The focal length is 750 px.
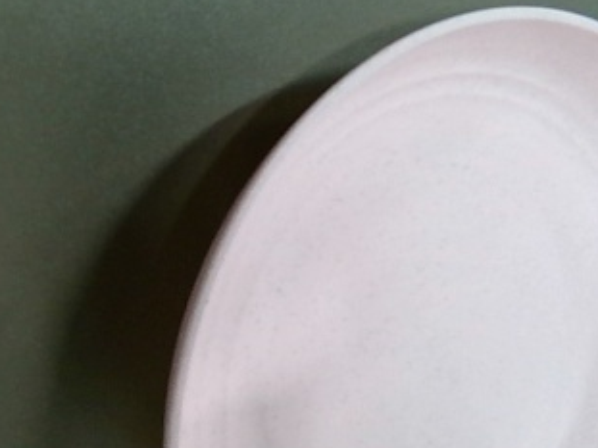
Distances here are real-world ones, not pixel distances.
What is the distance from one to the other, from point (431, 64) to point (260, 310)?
7.5 cm

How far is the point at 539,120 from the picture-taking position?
0.738 feet

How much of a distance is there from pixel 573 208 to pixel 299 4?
0.11m

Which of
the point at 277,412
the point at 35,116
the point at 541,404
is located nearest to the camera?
the point at 35,116

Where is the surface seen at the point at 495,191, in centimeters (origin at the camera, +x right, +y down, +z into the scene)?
(5.5, -0.9, 22.3)

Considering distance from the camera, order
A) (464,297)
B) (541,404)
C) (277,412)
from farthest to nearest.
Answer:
(541,404) > (464,297) > (277,412)

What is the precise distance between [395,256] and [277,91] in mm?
55

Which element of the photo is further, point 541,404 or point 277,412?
point 541,404

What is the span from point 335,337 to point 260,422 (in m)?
0.03

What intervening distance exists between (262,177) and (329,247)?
0.04 metres

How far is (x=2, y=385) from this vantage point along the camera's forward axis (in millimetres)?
158

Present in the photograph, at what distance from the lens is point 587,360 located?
9.94 inches

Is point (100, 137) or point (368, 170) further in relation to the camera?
point (368, 170)

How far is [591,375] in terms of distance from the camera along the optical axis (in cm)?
25.4

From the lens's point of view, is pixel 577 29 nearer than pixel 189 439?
No

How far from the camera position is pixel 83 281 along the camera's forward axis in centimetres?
16.6

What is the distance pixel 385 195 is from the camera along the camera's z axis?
7.97 inches

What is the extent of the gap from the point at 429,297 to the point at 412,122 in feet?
0.16

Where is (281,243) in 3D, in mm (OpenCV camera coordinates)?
(-5, 5, 186)

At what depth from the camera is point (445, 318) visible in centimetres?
21.9

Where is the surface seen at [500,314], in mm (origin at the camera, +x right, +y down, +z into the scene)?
(59, 27, 230)

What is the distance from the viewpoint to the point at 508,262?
0.754 ft

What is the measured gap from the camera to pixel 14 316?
0.16m
